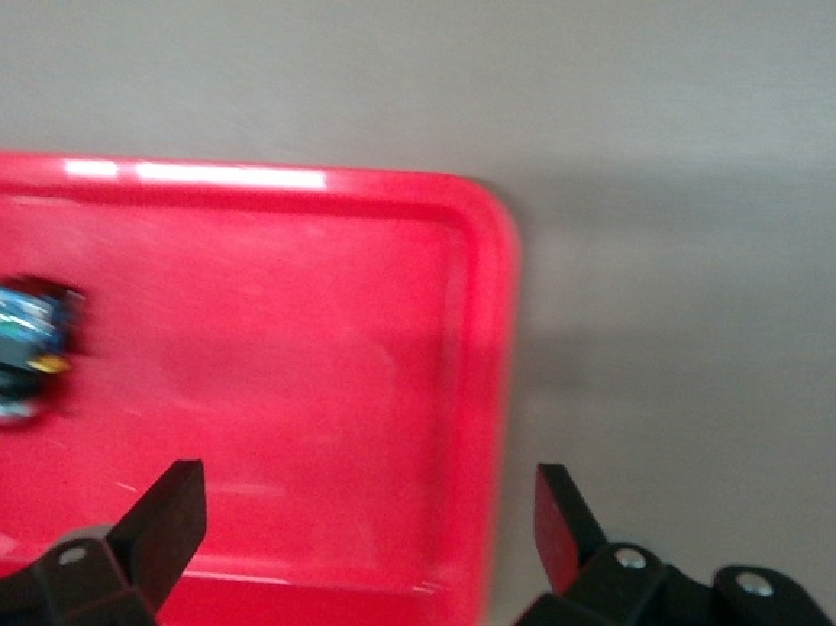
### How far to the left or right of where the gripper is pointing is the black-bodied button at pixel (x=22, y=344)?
18 cm left

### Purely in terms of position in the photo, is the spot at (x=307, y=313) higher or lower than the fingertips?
Higher

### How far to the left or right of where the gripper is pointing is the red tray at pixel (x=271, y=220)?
6 cm left

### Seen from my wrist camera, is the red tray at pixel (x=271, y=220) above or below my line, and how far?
8 cm up

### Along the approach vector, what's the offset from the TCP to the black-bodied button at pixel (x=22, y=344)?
Around 11 cm

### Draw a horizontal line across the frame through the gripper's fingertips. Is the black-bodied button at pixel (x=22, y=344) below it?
No

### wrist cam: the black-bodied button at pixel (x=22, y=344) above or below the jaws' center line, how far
2 cm up

